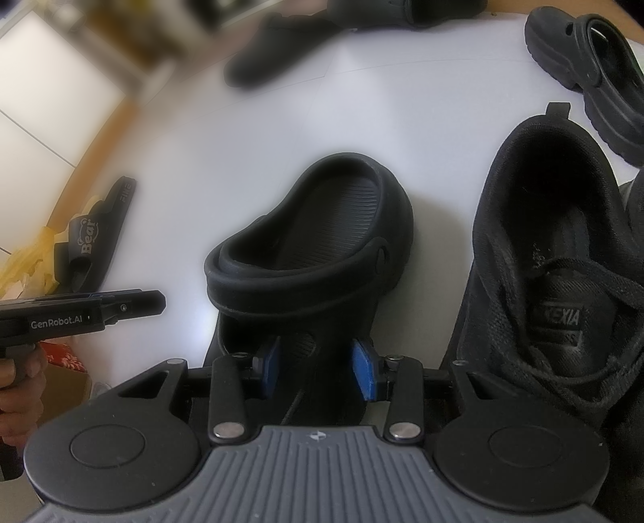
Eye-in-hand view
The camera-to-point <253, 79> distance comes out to 44.7 centimeters.
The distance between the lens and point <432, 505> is 3.6 centimeters.
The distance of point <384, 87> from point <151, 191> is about 43.7 centimeters.
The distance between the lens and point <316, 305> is 12.8 centimeters.
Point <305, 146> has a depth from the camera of 33.5 centimeters.
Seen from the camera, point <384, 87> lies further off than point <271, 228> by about 13.6 centimeters.
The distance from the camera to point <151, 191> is 48.5 centimeters.
